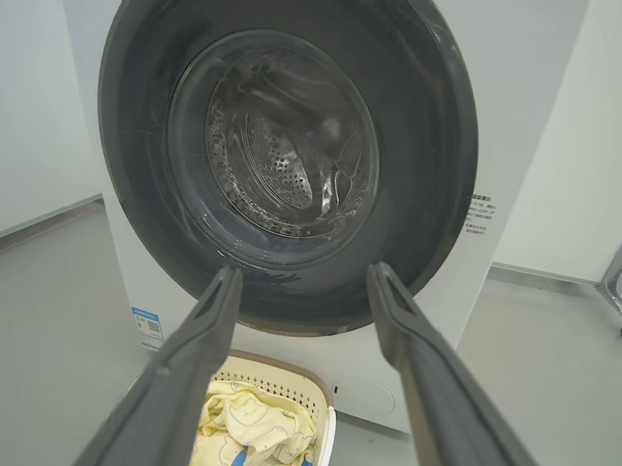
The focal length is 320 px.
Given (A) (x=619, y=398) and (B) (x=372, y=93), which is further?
(A) (x=619, y=398)

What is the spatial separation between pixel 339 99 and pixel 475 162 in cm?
15.6

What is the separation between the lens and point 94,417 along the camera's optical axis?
0.54 meters

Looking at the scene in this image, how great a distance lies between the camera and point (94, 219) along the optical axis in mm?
1187

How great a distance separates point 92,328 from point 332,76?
0.76 metres

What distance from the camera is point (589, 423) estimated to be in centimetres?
61.6

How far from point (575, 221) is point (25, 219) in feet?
5.48

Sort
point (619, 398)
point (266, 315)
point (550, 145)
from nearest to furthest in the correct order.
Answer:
1. point (266, 315)
2. point (619, 398)
3. point (550, 145)

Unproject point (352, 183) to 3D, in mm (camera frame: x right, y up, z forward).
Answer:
(50, 61, 397)

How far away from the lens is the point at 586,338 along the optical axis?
2.739 feet

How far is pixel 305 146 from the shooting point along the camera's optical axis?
0.41m

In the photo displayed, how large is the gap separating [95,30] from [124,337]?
1.972 ft

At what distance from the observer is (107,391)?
1.932 feet

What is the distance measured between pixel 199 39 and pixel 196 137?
0.12 meters

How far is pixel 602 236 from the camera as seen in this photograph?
34.96 inches

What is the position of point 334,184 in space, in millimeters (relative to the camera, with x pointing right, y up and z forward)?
(30, 64, 417)

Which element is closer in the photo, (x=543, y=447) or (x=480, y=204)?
(x=480, y=204)

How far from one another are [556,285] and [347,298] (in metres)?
0.99

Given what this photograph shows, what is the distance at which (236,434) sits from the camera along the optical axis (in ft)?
1.49

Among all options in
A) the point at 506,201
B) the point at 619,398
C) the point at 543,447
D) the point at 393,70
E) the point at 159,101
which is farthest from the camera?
the point at 619,398

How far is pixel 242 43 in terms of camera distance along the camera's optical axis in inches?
13.71

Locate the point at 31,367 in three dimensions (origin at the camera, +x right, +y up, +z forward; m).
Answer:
(-0.558, -0.269, 0.615)

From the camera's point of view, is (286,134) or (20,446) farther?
(20,446)
